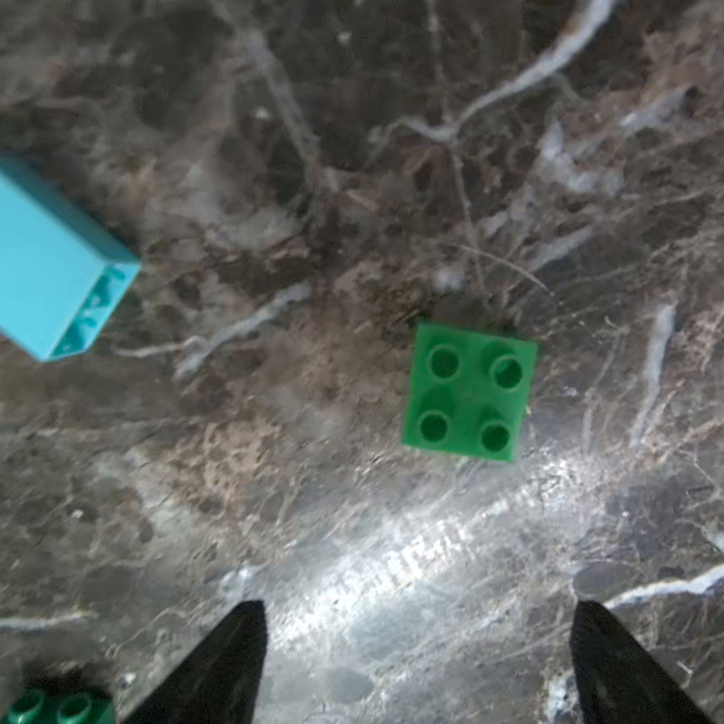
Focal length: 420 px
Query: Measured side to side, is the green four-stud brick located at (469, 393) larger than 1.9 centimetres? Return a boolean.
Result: True
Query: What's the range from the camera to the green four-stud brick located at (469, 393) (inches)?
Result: 4.3 inches.
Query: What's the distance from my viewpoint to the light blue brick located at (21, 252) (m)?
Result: 0.103 metres.
